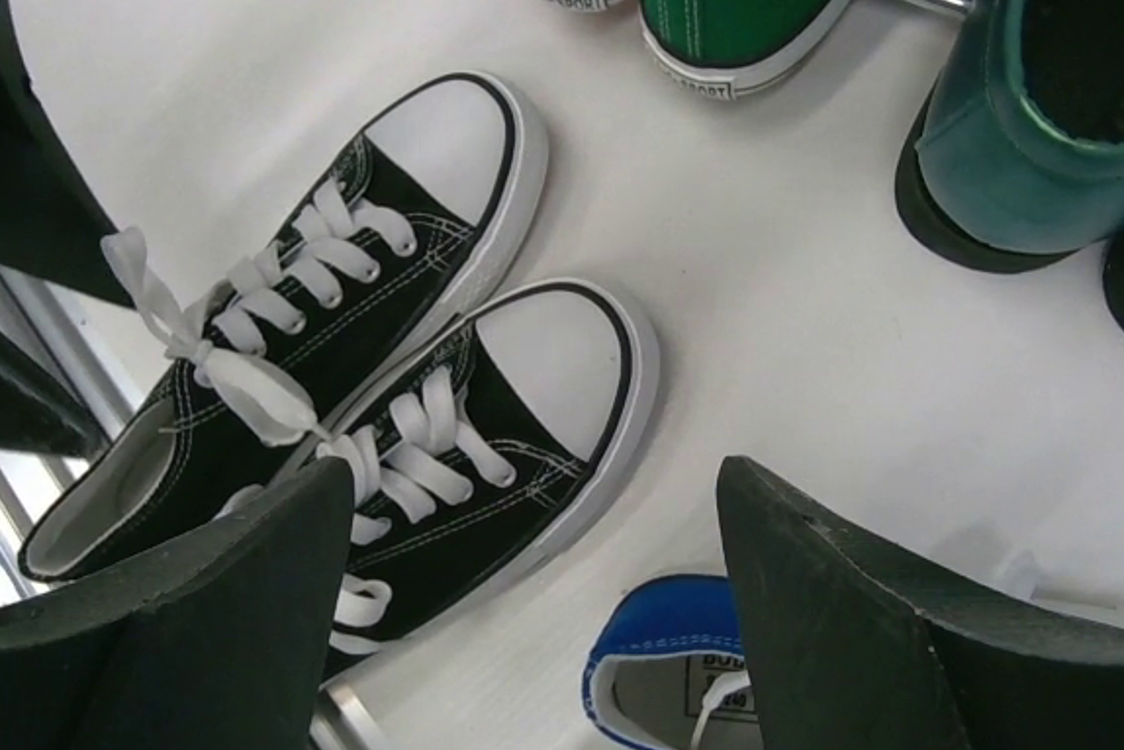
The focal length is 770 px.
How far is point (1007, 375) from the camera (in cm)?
28.1
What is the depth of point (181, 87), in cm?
38.2
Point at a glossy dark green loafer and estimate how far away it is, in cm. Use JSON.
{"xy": [1042, 151], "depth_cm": 20.1}
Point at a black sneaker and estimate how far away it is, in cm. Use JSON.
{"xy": [494, 445], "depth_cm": 27.5}
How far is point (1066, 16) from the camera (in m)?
0.25
